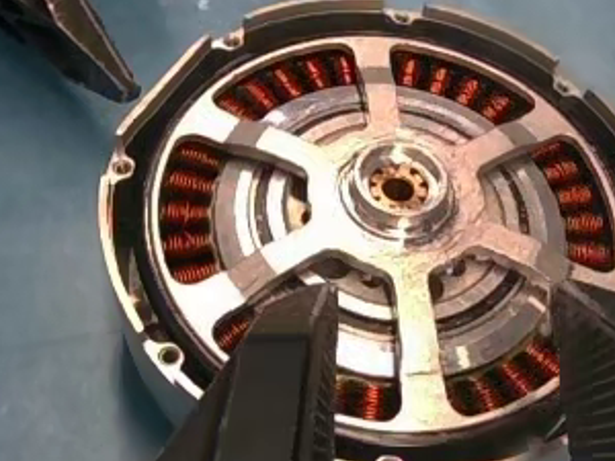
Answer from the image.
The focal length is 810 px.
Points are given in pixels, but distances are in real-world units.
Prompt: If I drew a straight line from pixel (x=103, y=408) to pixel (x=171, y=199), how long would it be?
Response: Approximately 4 cm.

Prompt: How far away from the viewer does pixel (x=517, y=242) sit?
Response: 13 cm, roughly.

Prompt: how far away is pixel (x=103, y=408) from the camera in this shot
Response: I'd estimate 15 cm.

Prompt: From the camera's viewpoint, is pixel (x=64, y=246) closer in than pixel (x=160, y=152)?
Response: no

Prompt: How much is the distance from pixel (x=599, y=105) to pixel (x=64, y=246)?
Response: Around 11 cm, point to point.

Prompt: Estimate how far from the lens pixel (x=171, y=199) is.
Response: Around 14 cm.

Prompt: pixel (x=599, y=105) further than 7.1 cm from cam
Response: yes

